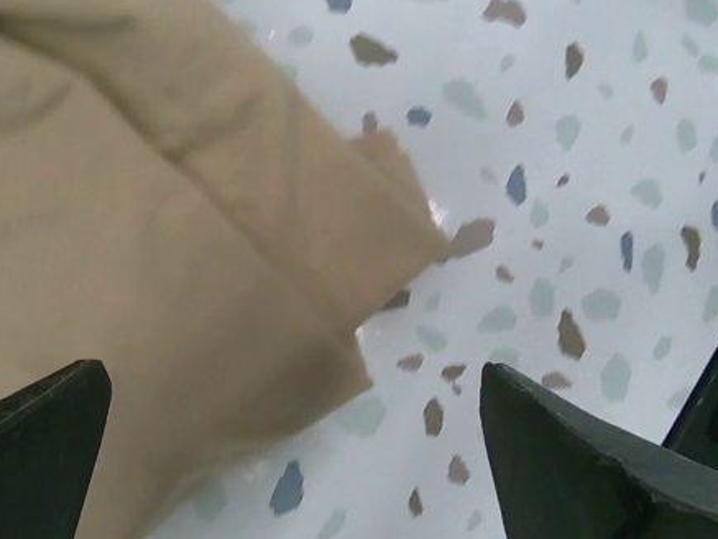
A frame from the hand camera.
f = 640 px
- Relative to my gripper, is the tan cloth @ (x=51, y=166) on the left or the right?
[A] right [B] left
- B
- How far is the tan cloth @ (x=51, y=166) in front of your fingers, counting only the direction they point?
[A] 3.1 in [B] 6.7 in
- A
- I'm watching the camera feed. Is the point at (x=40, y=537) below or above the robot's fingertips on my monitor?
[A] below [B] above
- A
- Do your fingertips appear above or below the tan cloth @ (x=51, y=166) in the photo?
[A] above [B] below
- B
